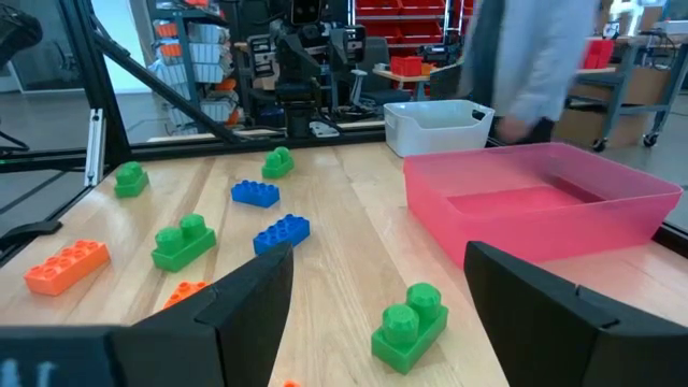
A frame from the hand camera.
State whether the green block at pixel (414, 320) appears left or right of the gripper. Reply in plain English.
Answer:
Pretty sure it's right.
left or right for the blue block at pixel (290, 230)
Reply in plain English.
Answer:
Left, no doubt.
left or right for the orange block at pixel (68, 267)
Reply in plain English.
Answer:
The answer is left.
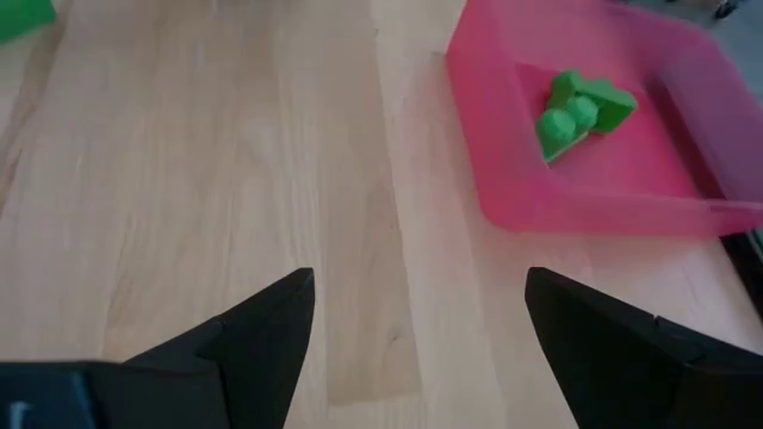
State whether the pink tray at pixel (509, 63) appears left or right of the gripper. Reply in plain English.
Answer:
Pretty sure it's right.
